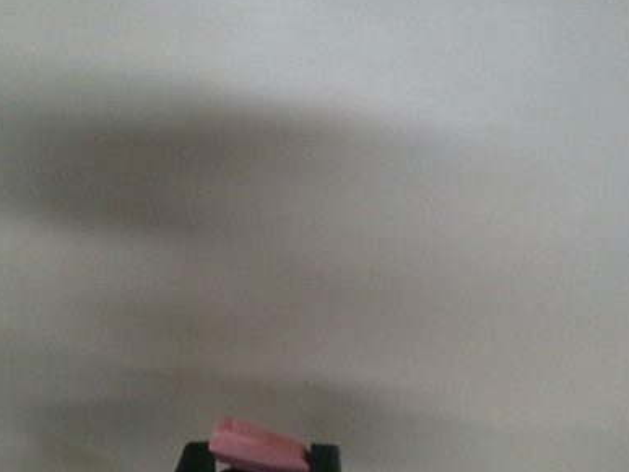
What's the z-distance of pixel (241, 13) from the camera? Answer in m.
0.166 m.
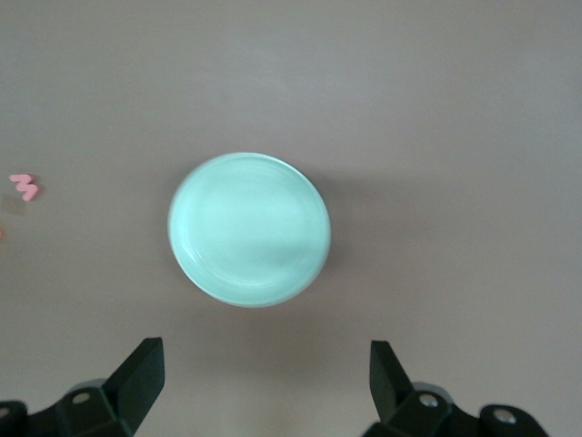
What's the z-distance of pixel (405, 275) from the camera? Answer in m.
0.481 m.
